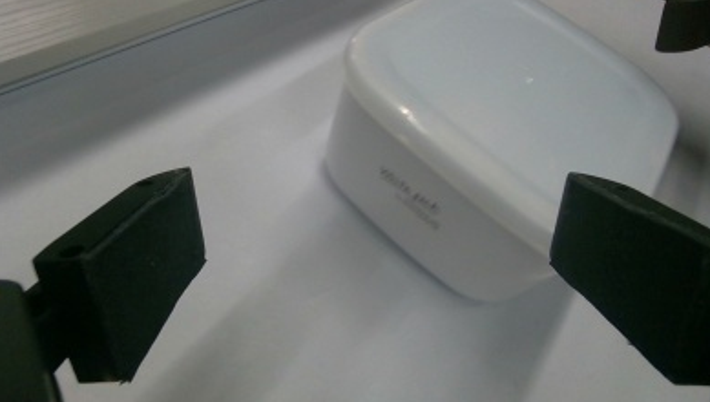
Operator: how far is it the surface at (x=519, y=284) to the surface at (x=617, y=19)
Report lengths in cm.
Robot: It's about 35.0 centimetres.
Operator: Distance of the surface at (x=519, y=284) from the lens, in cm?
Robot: About 15.1 centimetres from the camera.
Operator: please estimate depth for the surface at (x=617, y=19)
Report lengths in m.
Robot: It's 0.369 metres away.
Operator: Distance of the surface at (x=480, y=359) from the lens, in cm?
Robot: Roughly 15.3 centimetres from the viewpoint.
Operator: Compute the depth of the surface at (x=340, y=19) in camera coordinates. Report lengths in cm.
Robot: About 25.3 centimetres from the camera.
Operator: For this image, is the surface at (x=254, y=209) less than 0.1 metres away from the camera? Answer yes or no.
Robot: no
